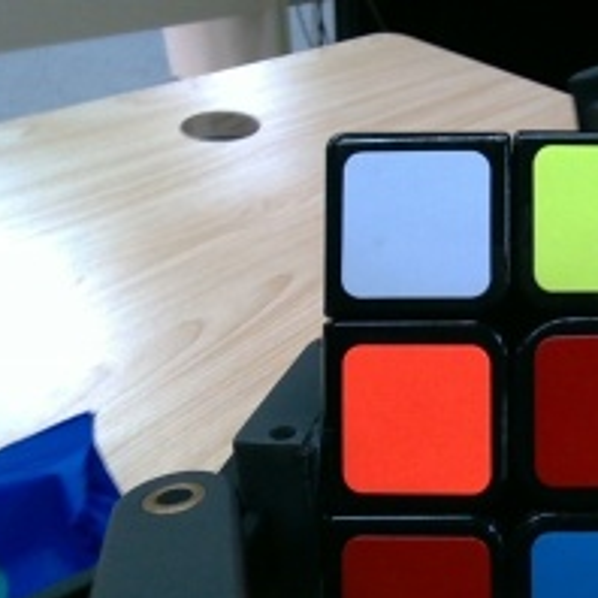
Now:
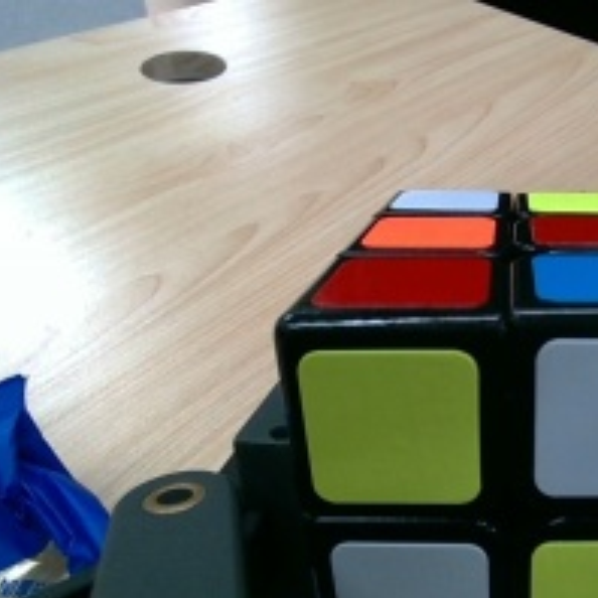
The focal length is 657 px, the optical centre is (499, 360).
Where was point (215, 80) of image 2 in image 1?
[251, 138]
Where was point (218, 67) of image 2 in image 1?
[253, 126]
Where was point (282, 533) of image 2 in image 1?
on the gripper
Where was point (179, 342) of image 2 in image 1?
[221, 384]
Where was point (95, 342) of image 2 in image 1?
[142, 383]
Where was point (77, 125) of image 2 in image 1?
[122, 179]
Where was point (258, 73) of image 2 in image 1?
[289, 132]
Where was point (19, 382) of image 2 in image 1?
[88, 418]
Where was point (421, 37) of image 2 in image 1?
[441, 100]
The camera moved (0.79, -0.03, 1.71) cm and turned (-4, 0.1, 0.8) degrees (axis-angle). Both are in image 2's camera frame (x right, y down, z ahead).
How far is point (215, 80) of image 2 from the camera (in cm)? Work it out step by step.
Match in image 1: (251, 138)
Lens distortion: small
Without the rotation = (251, 138) rotated by (4, -0.1, -0.8) degrees = (240, 89)
Disparity in x = 240 - 215 = 25 px
Pixels from centre = 240 - 499 = -259 px
Depth = (focal length * move right - pixels from centre * move ahead) / disparity = (657 * 0.79 - (-259) * 1.71) / 25 = (519.03 - (-442.89)) / 25 = 961.92 / 25 = 38.5 cm
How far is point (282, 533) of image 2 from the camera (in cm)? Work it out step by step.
Match in image 1: it moves with the camera, so can't triangulate
Estimated depth ~ 7.8 cm
